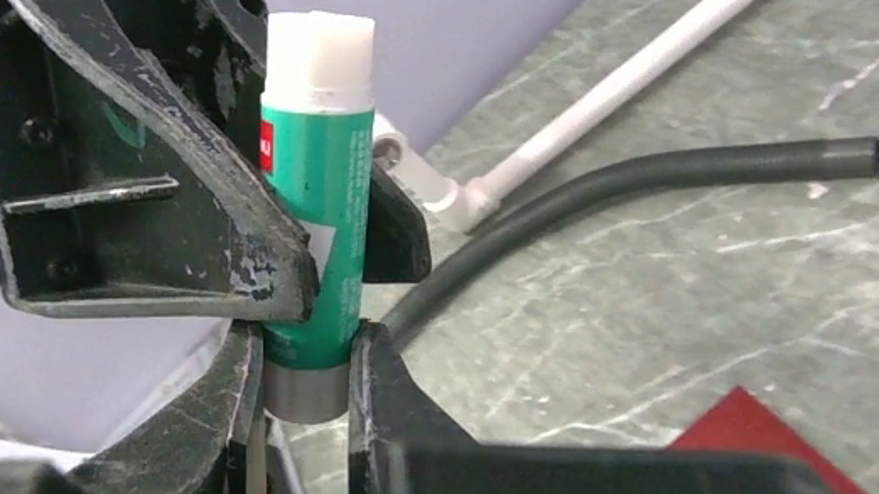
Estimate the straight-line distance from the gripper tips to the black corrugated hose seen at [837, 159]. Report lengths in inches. 17.0 in
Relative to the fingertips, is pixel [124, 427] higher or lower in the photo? lower
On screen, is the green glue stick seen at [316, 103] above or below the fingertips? above
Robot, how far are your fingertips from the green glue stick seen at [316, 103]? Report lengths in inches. 2.0 in
